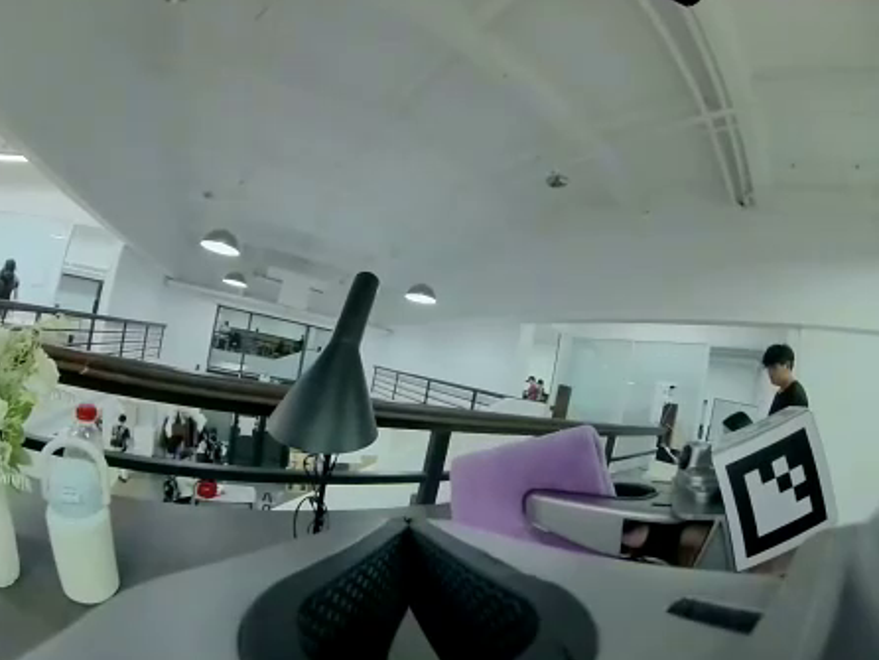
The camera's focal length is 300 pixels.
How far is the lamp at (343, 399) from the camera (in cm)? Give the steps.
Physical size: about 11.0 cm
Edges: (302, 374), (374, 418)
Size in pixels = sqrt((374 - 302)^2 + (418 - 374)^2) = 84 px
Distance = focal length * physical size / size in pixels = 300 * 11.0 / 84 = 39.3 cm
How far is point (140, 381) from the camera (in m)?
0.516
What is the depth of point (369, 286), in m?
0.475
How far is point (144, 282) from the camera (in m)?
4.208
